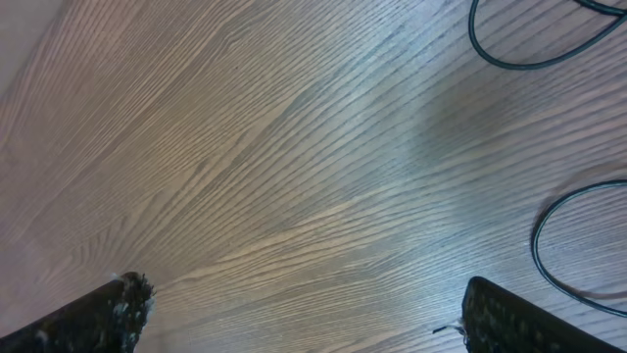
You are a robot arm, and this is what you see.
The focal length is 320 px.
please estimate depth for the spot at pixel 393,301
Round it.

35 cm

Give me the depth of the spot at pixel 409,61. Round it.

28 cm

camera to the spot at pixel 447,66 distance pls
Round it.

27 cm

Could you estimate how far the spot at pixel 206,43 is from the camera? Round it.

34 cm

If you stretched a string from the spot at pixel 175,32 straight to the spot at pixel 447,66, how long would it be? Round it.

28 cm

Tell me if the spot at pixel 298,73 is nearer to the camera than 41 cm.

yes

